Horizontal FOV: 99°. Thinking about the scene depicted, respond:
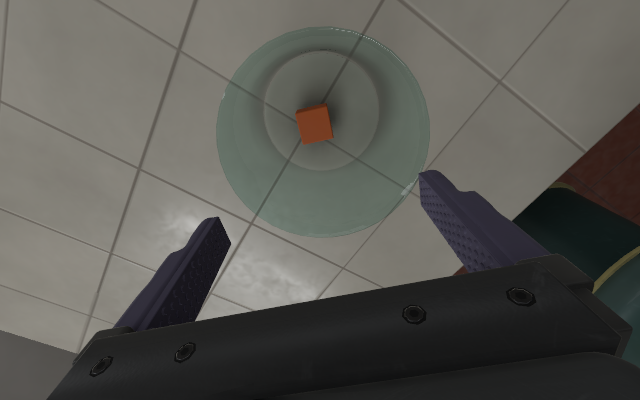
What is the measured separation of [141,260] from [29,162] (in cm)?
25.7

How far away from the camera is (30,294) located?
2.057 feet

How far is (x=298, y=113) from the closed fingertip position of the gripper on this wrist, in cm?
29.2

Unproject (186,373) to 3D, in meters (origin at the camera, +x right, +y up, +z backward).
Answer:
(-0.027, -0.036, -0.056)

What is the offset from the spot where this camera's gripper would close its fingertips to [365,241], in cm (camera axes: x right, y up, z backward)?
(9.4, -8.0, -41.1)

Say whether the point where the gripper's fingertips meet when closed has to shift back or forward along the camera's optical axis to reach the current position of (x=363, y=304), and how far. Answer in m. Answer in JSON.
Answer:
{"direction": "back", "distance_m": 0.092}

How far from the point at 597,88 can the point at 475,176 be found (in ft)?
0.705

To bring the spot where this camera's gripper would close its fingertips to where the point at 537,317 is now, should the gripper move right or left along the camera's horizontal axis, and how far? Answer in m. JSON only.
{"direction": "right", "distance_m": 0.040}

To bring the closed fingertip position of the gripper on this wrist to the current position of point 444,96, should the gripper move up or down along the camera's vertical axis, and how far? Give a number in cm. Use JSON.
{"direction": "up", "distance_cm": 17.1}

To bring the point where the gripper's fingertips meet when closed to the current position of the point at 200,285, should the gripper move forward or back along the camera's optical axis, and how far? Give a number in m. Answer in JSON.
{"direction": "back", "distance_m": 0.031}

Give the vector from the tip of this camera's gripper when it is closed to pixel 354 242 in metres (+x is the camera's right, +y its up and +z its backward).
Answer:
(0.072, -0.082, -0.412)

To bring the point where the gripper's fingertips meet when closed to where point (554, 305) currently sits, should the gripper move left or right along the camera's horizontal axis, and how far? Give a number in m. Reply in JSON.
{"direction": "right", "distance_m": 0.044}

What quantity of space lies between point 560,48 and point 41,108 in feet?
2.665

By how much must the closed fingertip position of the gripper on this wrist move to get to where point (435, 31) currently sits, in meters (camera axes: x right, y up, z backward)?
(0.168, 0.250, -0.243)

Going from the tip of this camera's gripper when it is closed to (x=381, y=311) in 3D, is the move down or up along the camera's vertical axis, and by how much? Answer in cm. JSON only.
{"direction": "down", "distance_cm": 1.8}

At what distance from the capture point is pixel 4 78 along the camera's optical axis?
422mm

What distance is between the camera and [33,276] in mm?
603

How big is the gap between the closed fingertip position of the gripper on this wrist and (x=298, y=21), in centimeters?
35.3

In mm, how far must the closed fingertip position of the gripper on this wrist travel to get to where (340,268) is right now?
469

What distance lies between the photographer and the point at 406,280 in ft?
2.011
